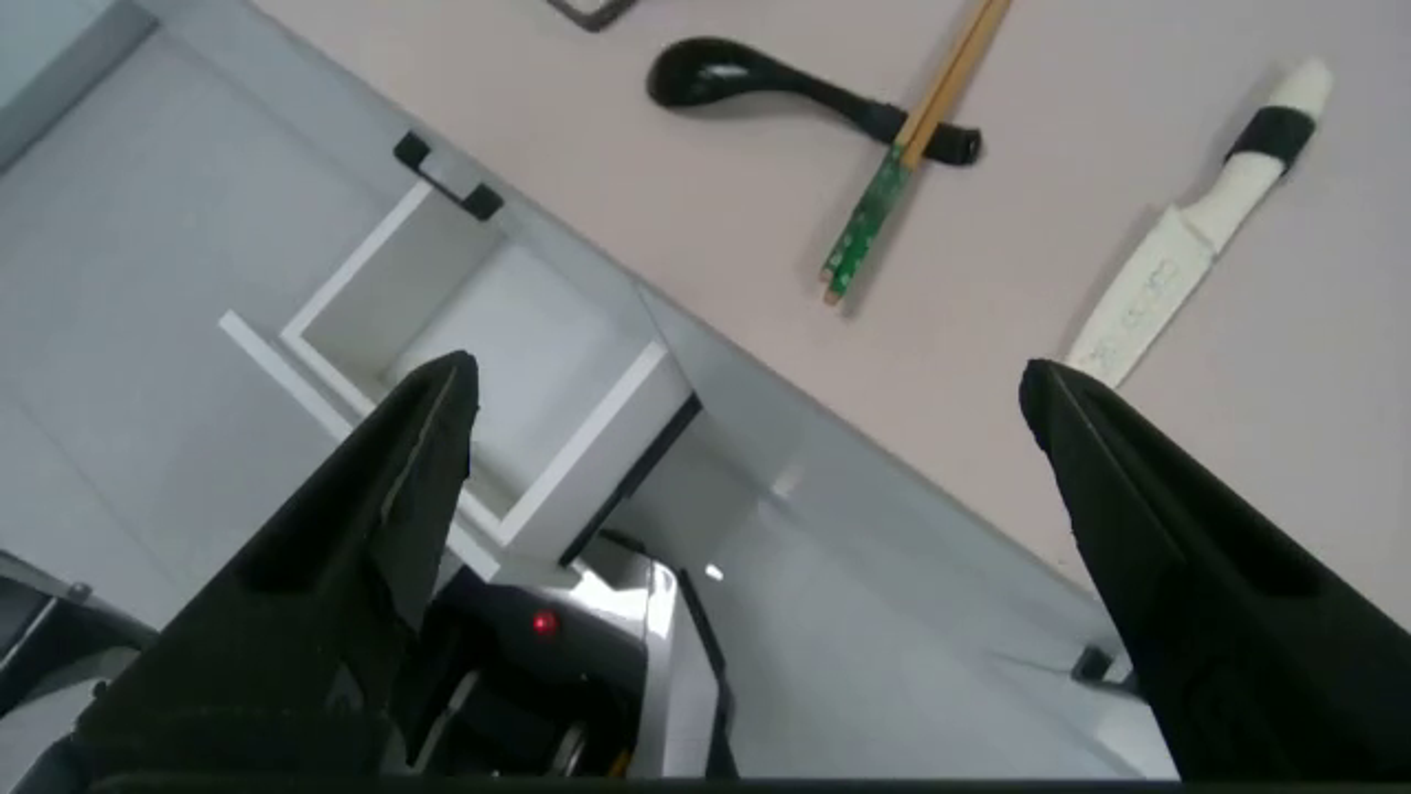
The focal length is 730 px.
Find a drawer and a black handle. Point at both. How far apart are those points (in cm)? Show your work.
Drawer: at (492, 287), depth ≈ 84.0 cm
Black handle: at (708, 69), depth ≈ 37.0 cm
Gap in the image plane ≈ 25.0 cm
Depth gap = 84.0 - 37.0 = 47.0 cm
Distance = sqrt(gap in the image plane^2 + depth gap^2) = sqrt(25.0^2 + 47.0^2) = 53.2 cm
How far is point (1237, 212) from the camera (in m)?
0.34
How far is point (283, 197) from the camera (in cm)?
140.2
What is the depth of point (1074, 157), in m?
0.37
